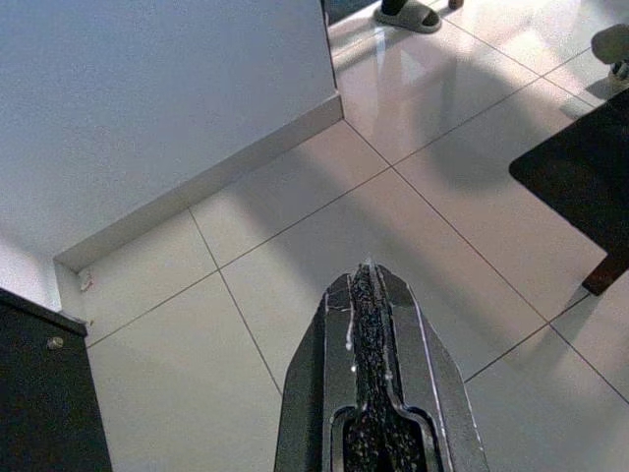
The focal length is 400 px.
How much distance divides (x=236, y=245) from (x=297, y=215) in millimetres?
172

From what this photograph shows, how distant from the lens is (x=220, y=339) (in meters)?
0.907

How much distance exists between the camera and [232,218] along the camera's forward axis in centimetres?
105.8

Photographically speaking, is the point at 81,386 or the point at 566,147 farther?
the point at 566,147

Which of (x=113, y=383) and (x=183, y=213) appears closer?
(x=113, y=383)

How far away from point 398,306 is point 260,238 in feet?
3.111

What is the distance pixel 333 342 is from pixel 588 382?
0.909 m

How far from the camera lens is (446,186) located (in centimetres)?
100.6

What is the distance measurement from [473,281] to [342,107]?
0.597m

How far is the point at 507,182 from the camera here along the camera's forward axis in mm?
989

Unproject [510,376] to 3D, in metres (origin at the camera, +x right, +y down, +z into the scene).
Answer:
(0.383, 0.280, 0.791)

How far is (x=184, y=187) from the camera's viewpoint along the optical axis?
1.045m

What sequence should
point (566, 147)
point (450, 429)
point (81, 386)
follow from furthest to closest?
point (566, 147) → point (81, 386) → point (450, 429)

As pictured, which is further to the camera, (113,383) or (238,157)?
(238,157)

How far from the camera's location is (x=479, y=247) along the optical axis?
3.018 ft

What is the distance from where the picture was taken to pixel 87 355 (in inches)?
36.50

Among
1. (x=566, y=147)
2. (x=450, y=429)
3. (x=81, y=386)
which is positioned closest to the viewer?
(x=450, y=429)

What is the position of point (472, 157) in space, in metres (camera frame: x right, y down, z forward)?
(0.400, -0.200, 1.036)

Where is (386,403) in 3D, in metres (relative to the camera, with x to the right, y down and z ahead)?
(0.011, 0.028, 0.066)

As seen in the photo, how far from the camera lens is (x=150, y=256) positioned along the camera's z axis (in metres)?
1.036

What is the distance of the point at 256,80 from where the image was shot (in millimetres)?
941

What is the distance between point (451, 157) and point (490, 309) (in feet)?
1.339

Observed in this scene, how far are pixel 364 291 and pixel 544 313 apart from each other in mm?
901
